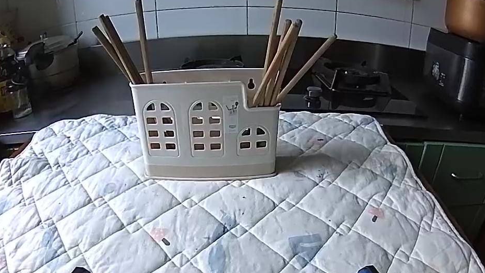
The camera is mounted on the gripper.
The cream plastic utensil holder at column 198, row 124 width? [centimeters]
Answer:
I'd put it at 18.9 centimeters.
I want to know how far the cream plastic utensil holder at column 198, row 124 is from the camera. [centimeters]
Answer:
41.4 centimeters, roughly.
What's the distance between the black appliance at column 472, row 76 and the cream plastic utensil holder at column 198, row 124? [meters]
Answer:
The distance is about 0.814 meters.
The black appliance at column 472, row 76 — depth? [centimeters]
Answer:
About 66.4 centimeters.
